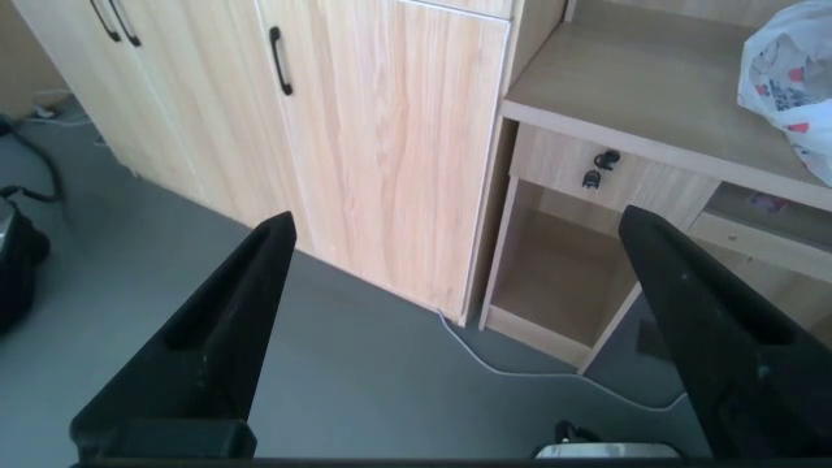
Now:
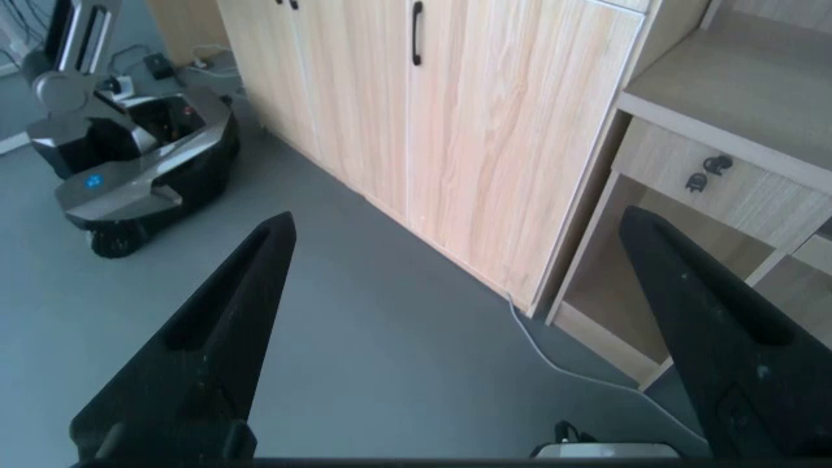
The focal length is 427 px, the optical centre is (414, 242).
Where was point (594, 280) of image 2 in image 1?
[516, 276]
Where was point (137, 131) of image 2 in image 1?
out of view
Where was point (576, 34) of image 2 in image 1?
[446, 46]
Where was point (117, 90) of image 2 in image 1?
out of view
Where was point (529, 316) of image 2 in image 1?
[462, 325]
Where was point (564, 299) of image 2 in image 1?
[492, 303]
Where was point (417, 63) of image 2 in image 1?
[289, 92]
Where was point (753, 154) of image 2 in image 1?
[637, 146]
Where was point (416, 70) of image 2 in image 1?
[289, 100]
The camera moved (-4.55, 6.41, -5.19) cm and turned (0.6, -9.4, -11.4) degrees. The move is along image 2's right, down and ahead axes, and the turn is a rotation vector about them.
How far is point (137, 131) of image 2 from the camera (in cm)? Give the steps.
In image 1: out of view, so can't triangulate
Estimated depth ≈ 109.6 cm
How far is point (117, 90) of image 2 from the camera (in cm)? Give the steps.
In image 1: out of view, so can't triangulate
Estimated depth ≈ 148.3 cm
